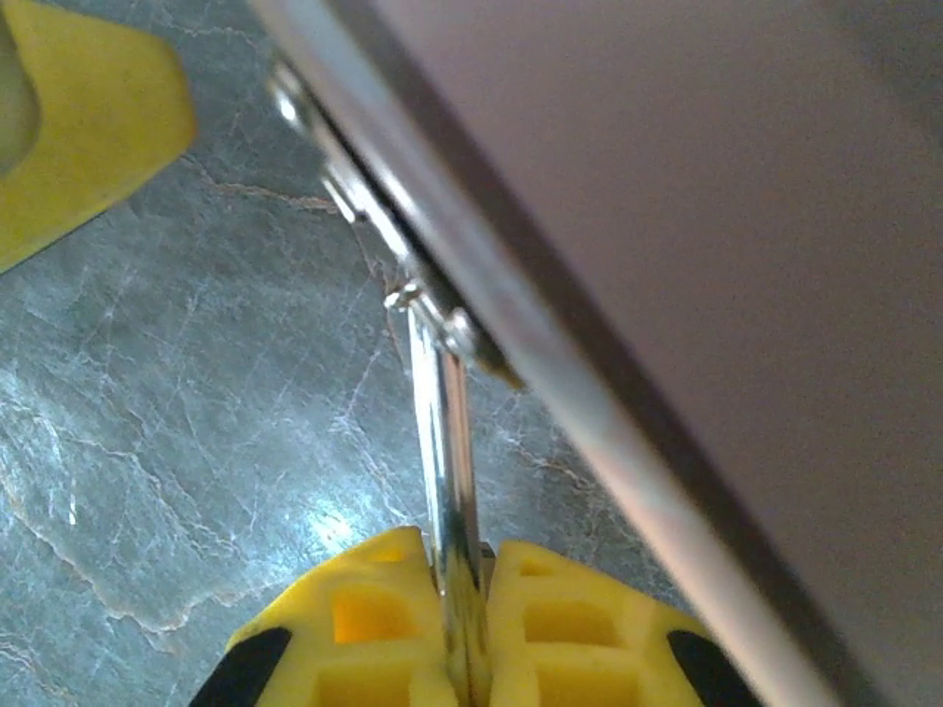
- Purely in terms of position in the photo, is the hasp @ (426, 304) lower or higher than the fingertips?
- Higher.
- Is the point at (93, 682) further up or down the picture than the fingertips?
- Down.
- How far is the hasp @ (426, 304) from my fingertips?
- About 0.053 meters.
